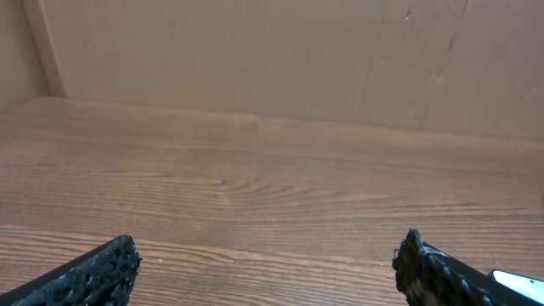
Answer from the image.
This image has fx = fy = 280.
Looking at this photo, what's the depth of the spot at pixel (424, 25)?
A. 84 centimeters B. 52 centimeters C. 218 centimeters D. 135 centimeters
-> B
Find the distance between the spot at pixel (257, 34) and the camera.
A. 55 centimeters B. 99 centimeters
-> A
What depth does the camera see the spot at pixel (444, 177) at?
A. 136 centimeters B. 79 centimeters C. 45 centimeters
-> C
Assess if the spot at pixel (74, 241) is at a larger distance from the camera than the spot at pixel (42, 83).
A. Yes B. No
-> B
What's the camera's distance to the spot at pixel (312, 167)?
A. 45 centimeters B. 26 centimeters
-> A
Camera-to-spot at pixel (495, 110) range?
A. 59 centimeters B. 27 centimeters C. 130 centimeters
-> A
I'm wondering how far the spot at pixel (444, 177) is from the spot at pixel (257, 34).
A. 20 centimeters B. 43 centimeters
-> B
